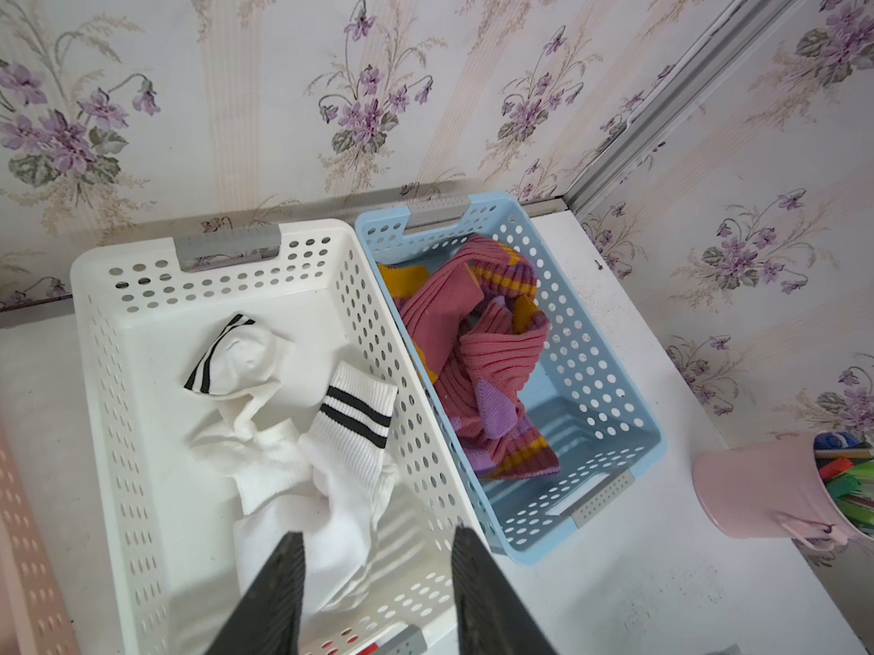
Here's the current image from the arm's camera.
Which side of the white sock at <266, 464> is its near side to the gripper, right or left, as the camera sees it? right
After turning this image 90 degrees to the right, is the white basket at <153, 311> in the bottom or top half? top
